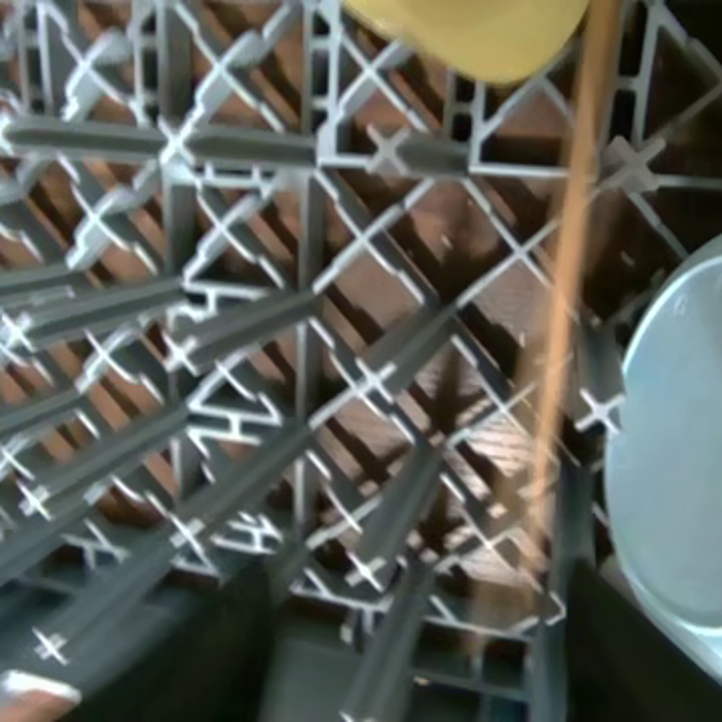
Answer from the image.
How far forward until the jaws are level with the chopstick at (568, 301)?

It's 132 millimeters.

Is the chopstick at (568, 301) left or right of the gripper, and by how much?

Best guess: 53 millimeters right.

